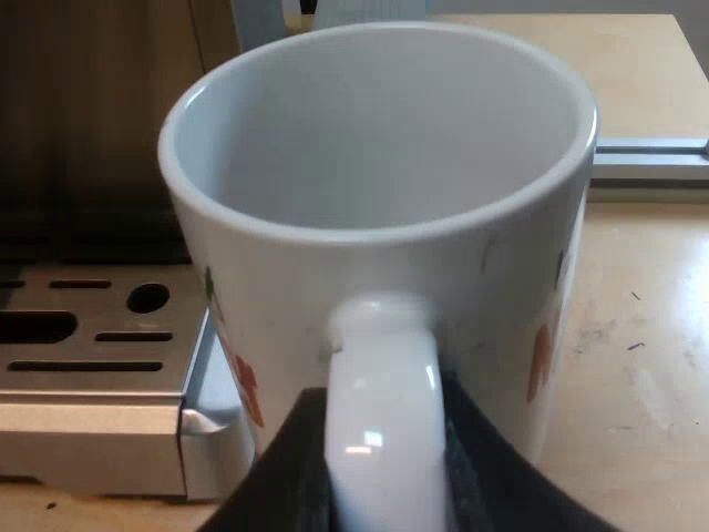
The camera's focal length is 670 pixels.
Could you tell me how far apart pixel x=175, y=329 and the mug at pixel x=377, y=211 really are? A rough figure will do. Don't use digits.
Fifteen centimetres.
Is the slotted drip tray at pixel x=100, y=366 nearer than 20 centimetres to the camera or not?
No.
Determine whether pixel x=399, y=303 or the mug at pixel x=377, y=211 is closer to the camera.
Pixel x=399, y=303.
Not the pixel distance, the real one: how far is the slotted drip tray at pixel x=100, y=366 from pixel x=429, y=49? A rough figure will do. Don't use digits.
Twenty-one centimetres.
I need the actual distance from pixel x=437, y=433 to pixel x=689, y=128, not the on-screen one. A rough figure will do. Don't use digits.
Forty-eight centimetres.
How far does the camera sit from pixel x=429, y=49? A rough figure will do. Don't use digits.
Fifteen centimetres.
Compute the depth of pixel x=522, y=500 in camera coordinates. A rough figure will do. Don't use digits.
Seven centimetres.
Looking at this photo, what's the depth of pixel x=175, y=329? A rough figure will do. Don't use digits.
Thirty centimetres.
